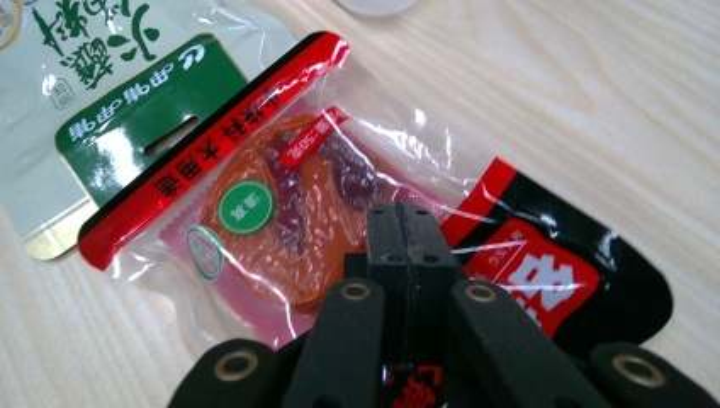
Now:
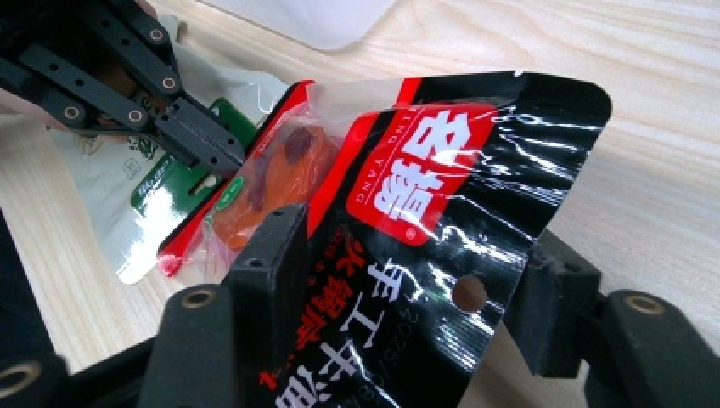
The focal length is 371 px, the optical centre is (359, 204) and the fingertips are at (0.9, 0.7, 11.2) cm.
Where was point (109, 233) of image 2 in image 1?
[18, 180]
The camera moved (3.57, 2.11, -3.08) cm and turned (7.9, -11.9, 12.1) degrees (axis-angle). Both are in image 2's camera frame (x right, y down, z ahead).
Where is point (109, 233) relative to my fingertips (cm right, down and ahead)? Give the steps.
In image 1: (18, 180)
Lens distortion: small
With the camera's turn undone = (18, 180) rotated by (-7.9, 11.9, -12.1) degrees = (142, 286)
Shift in y = 286 - 233 = 53 px
Pixels from centre = 286 - 204 = 82 px
Depth = (focal length * move down - pixels from centre * move ahead) / shift = (371 * 2.11 - 82 * (-3.08)) / 53 = (782.81 - (-252.56)) / 53 = 1035.37 / 53 = 19.5 cm
Right of the camera: about -13.3 cm
Down from the camera: about 1.6 cm
From the fingertips = (right, down, depth) - fingertips = (-13.3, 1.6, 19.5) - (0.9, 0.7, 11.2) = (-14.2, 0.9, 8.3) cm
Between the fingers? no
